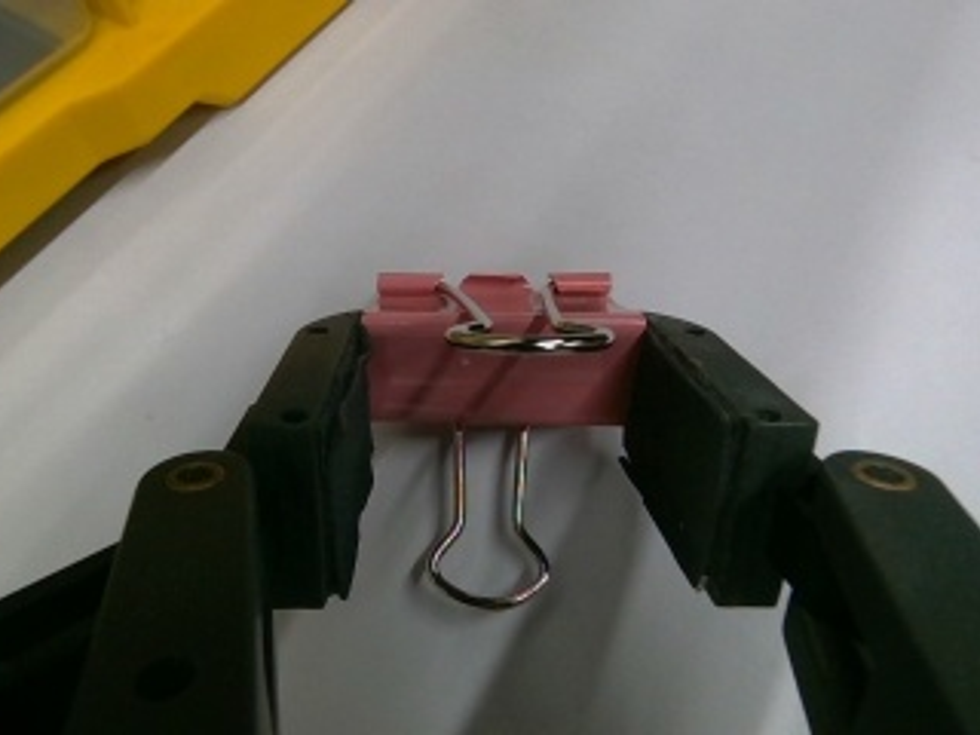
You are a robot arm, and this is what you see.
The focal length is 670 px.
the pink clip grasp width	2 cm
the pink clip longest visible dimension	4 cm
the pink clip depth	9 cm
